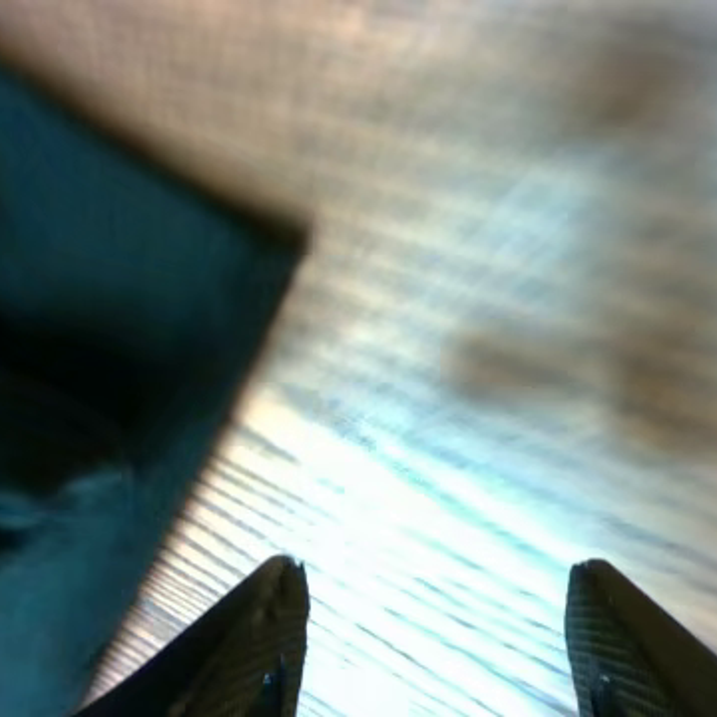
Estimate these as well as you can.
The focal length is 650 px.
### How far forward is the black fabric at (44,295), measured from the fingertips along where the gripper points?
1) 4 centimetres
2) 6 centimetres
2

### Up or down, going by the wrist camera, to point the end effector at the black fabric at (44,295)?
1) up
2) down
1

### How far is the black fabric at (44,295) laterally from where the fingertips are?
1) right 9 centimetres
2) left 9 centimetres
2

